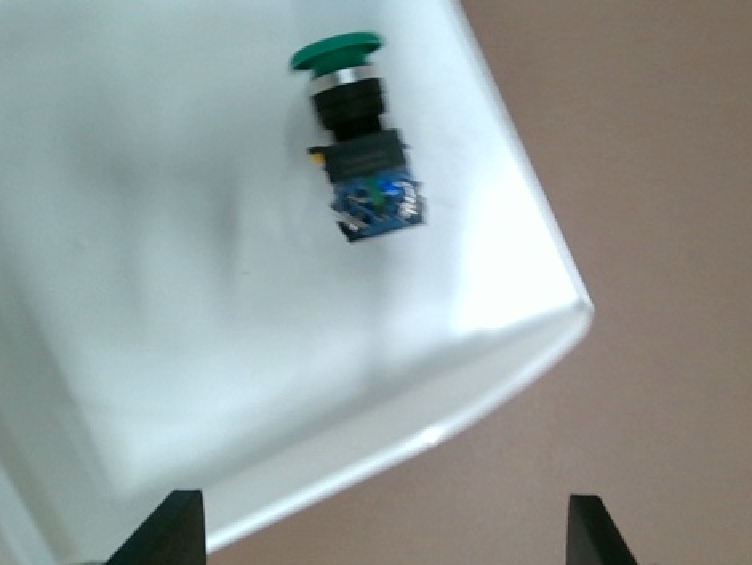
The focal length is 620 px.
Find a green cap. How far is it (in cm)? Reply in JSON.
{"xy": [344, 50], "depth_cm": 24.5}
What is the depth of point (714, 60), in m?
0.338
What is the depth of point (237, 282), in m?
0.303
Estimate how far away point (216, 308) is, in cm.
30.3
